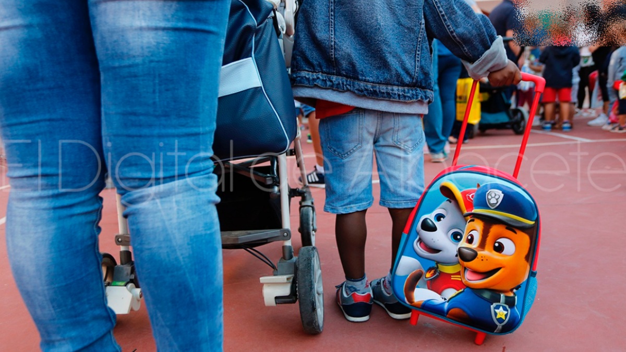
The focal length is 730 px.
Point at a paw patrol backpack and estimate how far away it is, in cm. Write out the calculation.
Position in the image: (472, 246)
Edges: (454, 323), (523, 73)
Span in pixels = √((523 - 454)² + (323 - 73)²) = 259 px
Actual span ≈ 51.0 cm
Distance = focal length × actual span / span in pixels = 730 × 51.0 / 259 = 143.7 cm
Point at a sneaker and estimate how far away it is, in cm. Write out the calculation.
Position in the image: (388, 301)
Edges: (372, 281), (406, 318)
Span in pixels = √((406 - 372)² + (318 - 281)²) = 50 px
Actual span ≈ 11.0 cm
Distance = focal length × actual span / span in pixels = 730 × 11.0 / 50 = 160.6 cm
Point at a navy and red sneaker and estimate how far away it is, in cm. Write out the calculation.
Position in the image: (354, 302)
Edges: (337, 286), (369, 317)
Span in pixels = √((369 - 337)² + (317 - 286)²) = 45 px
Actual span ≈ 9.6 cm
Distance = focal length × actual span / span in pixels = 730 × 9.6 / 45 = 155.7 cm
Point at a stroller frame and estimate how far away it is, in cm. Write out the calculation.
Position in the image: (286, 269)
Edges: (104, 275), (316, 230)
Span in pixels = √((316 - 104)² + (275 - 230)²) = 217 px
Actual span ≈ 44.3 cm
Distance = focal length × actual span / span in pixels = 730 × 44.3 / 217 = 149.0 cm
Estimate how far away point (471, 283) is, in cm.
143.5
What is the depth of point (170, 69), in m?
1.003
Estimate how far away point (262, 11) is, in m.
1.377
